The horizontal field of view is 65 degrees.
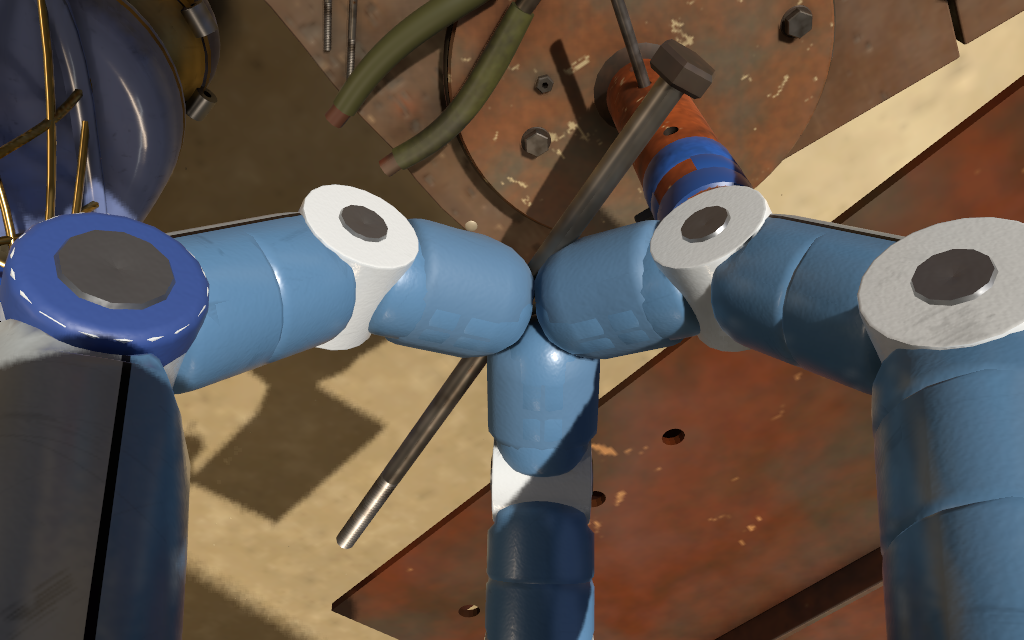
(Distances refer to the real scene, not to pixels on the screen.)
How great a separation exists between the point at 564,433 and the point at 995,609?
7.5 cm

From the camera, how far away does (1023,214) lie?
0.662ft

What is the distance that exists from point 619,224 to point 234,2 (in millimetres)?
786

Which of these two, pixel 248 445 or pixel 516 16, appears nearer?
pixel 516 16

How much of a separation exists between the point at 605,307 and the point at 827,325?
3.3 cm

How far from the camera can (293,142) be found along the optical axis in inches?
45.05

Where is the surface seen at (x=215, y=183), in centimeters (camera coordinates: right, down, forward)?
(-43.7, -20.1, 117.4)

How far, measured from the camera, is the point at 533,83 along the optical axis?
1.332 feet

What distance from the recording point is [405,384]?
4.719 feet

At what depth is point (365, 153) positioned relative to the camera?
1.163m

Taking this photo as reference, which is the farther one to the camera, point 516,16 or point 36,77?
point 36,77

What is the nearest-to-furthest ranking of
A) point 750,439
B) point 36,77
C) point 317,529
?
point 750,439 → point 36,77 → point 317,529

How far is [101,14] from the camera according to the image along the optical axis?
787mm

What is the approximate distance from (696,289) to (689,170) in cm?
21.1

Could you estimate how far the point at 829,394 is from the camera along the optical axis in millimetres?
235

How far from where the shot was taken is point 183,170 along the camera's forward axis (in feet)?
3.797

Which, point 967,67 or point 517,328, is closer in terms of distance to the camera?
point 517,328

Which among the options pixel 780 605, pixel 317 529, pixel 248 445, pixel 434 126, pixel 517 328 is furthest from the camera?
pixel 317 529

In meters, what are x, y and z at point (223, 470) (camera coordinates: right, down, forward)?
(-0.556, 0.290, 1.535)

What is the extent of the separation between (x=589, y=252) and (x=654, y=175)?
215mm

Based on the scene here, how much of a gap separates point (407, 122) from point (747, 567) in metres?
0.278

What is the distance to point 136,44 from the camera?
2.657ft

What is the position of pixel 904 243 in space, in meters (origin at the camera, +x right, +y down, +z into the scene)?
(0.040, -0.008, 0.082)
